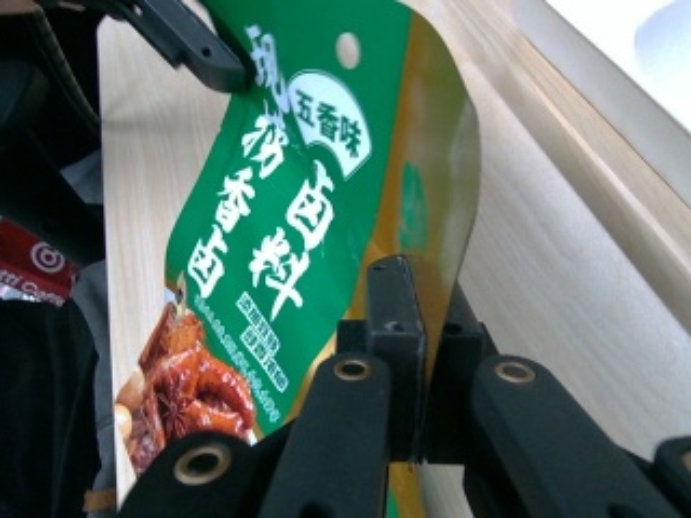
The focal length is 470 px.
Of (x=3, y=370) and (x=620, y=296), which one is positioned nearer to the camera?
(x=620, y=296)

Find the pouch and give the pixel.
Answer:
(268, 216)

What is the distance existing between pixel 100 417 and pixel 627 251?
335 millimetres

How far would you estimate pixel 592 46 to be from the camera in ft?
0.53

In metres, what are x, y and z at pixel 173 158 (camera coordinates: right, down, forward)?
(-0.116, -0.068, 0.320)

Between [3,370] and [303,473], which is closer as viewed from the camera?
[303,473]

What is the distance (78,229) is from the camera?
52.5 centimetres

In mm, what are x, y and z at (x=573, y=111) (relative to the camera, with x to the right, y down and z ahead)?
(104, -68, 210)

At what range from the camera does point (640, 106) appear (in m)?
0.15

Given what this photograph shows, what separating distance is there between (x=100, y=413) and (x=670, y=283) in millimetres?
345

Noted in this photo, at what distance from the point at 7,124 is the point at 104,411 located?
0.24 metres

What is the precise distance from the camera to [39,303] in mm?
417

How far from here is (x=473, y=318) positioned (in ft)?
0.27

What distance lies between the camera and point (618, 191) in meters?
0.19

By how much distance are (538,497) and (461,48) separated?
25.5 centimetres

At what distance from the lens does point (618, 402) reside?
156 millimetres

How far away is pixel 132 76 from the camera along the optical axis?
0.39 meters

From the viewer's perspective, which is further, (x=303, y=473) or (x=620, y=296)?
(x=620, y=296)
